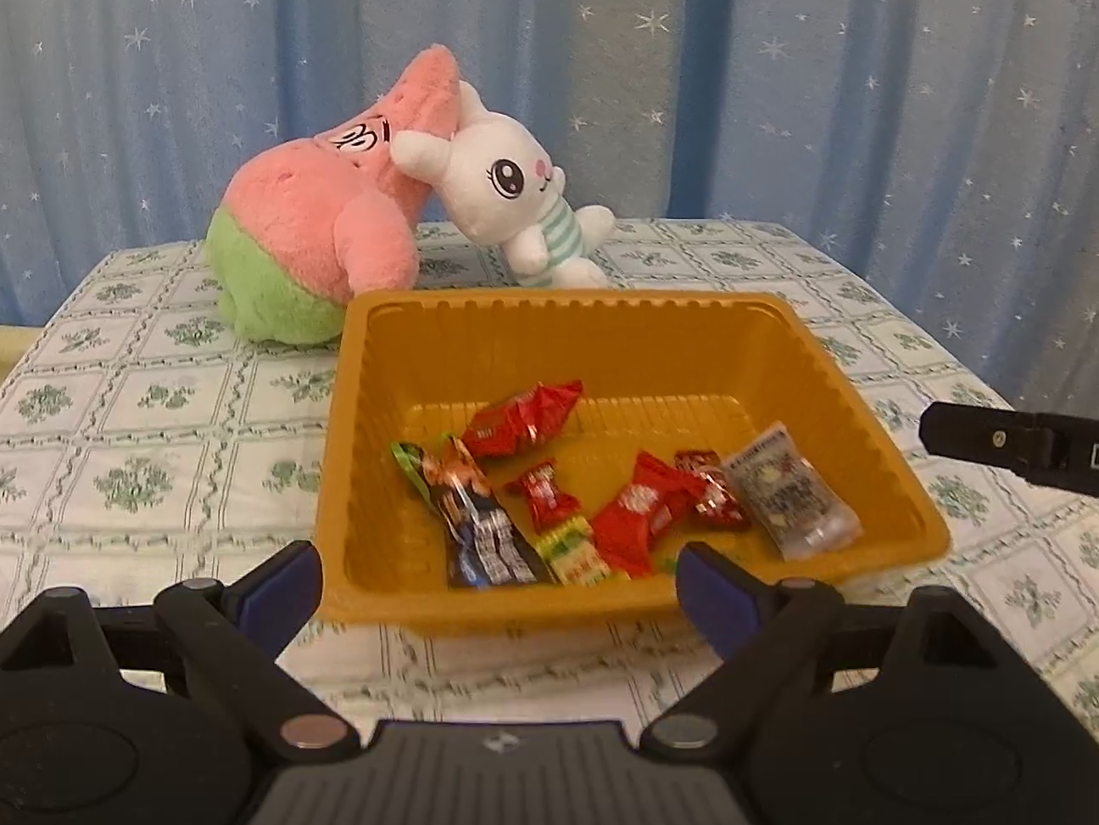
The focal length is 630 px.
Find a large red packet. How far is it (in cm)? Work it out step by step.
Pixel: (521, 418)
Edges: (466, 446), (580, 397)
Size in pixels = √((580 − 466)² + (446 − 397)²) = 124 px
Physical size ≈ 6.7 cm
Depth = focal length × physical size ÷ size in pixels = 630 × 6.7 ÷ 124 = 34.0 cm
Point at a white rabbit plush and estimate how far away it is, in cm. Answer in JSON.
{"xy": [508, 190], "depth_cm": 42.3}
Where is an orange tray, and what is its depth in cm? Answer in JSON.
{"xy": [626, 334], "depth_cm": 37.0}
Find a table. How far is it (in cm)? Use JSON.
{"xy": [119, 453], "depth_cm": 33.0}
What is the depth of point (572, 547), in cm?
28.2
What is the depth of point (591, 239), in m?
0.51
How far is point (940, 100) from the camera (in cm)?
61.5
